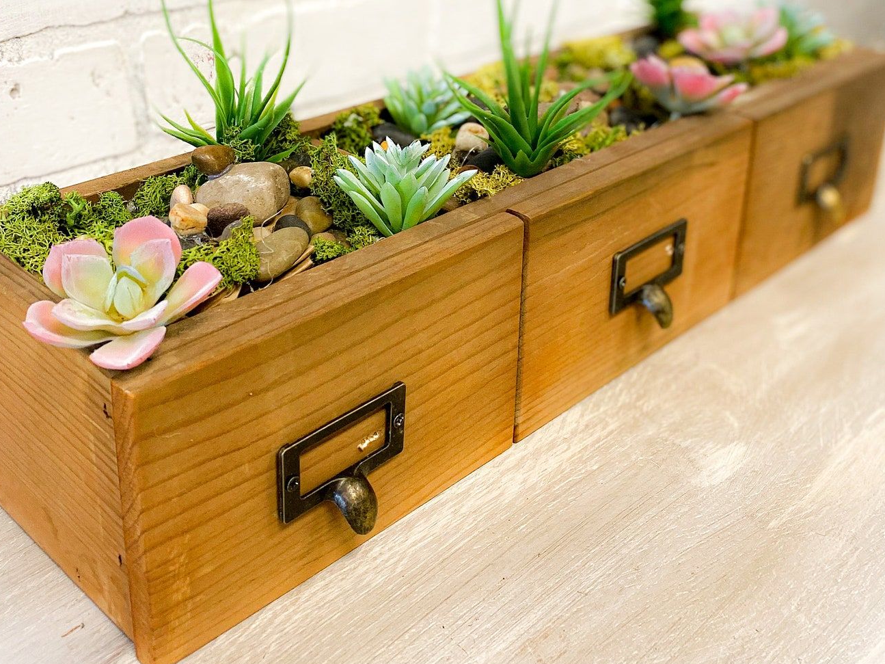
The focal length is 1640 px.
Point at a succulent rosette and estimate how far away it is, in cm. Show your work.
Position in the image: (118, 293)
Endpoints: (25, 329), (208, 261)
Apparent span = sqrt((208 - 25)^2 + (329 - 261)^2) = 195 px
Physical span: about 6.5 cm
Depth = focal length * physical span / apparent span = 1640 * 6.5 / 195 = 54.7 cm
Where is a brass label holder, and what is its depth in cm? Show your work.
Position in the image: (352, 475)
Endpoints: (286, 523), (404, 382)
Apparent span = sqrt((404 - 286)^2 + (523 - 382)^2) = 184 px
Physical span: about 6.6 cm
Depth = focal length * physical span / apparent span = 1640 * 6.6 / 184 = 58.8 cm
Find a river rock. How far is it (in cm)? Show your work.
Position in the image: (249, 189)
Endpoints: (201, 189), (287, 189)
Apparent span = 287 - 201 = 86 px
Physical span: about 3.3 cm
Depth = focal length * physical span / apparent span = 1640 * 3.3 / 86 = 62.9 cm
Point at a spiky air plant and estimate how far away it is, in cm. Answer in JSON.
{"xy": [523, 93], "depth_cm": 68.4}
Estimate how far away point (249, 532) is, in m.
0.572
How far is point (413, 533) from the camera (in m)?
0.630
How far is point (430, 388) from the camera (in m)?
0.622
